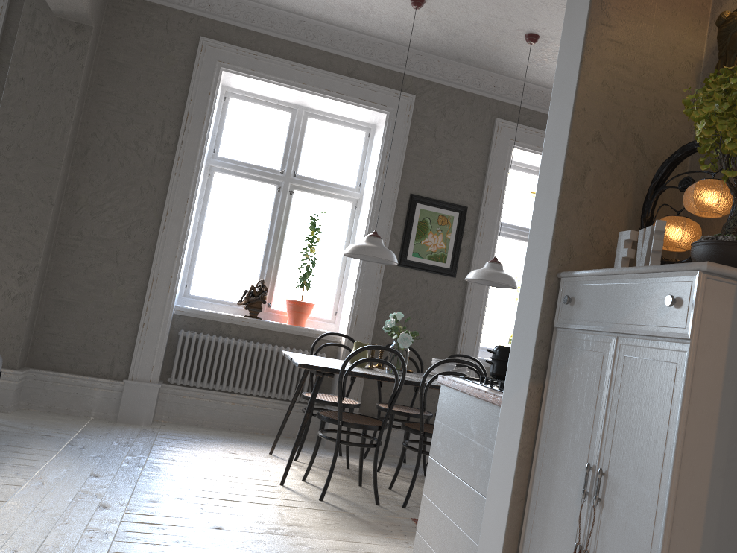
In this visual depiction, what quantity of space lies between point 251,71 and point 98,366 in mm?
2518

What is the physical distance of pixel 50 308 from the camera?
192 inches

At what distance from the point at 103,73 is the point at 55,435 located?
263cm

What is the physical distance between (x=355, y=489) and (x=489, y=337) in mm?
6056

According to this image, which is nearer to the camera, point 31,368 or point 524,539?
point 524,539

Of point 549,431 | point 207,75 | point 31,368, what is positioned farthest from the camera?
point 207,75

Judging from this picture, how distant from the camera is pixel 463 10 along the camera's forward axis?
4598 millimetres

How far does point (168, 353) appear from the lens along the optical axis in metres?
5.25

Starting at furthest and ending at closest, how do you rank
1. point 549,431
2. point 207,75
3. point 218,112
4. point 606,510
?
point 218,112
point 207,75
point 549,431
point 606,510

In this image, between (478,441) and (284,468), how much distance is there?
2.21m

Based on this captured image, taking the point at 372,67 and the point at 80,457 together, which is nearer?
the point at 80,457

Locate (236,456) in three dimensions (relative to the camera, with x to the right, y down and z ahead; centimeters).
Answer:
(-88, 120, 445)

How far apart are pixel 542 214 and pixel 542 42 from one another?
3.15 meters

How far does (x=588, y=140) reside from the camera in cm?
212

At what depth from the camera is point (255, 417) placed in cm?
537

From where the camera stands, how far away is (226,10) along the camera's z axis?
5190 millimetres

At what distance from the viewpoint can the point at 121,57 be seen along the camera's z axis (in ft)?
16.5

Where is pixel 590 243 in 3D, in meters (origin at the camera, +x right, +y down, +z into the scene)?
(0.72, -0.11, 2.11)

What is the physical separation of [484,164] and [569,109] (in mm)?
3579

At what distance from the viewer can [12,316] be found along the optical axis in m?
4.64

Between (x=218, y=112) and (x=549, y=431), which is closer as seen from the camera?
(x=549, y=431)

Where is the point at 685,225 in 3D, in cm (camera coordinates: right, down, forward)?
(93, -15, 189)

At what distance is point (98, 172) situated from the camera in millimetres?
4974
